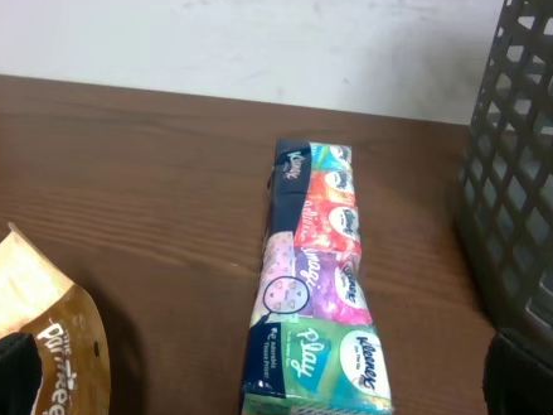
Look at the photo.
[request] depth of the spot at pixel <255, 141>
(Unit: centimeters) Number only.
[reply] 51.6
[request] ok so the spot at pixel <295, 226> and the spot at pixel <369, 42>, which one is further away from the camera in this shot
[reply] spot at pixel <369, 42>
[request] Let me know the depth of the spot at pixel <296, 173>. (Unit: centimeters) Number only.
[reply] 34.4
